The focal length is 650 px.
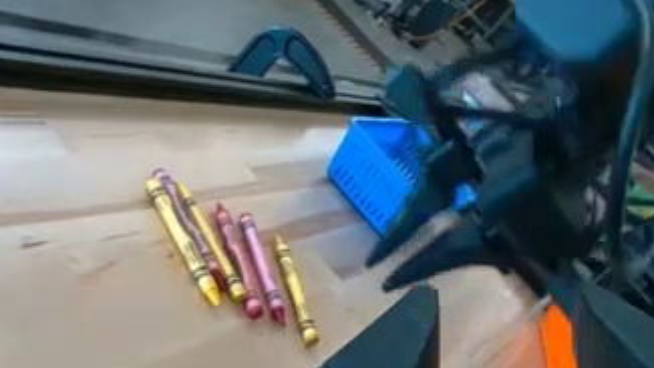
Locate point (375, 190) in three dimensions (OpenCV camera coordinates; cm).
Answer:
(4.3, 0.5, 56.0)

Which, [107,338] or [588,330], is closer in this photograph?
[588,330]

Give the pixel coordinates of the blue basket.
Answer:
(381, 169)

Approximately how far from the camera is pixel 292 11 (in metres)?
4.309

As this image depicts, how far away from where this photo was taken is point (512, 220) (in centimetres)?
31.2

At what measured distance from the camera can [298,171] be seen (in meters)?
0.562

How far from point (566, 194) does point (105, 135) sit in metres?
0.276

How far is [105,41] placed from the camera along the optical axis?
2431 millimetres

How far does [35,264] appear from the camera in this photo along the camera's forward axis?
31.8 cm

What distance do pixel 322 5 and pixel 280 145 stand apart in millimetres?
4438

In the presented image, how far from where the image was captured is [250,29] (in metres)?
3.526

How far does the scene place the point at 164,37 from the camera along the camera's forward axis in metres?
2.772

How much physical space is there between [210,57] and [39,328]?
270.9cm

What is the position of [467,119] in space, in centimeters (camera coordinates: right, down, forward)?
(7.8, -3.6, 35.5)

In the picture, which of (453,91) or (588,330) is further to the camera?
(453,91)

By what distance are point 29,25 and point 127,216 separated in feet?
6.621

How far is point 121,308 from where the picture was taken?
1.076 ft

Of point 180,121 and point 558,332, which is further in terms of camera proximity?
point 558,332
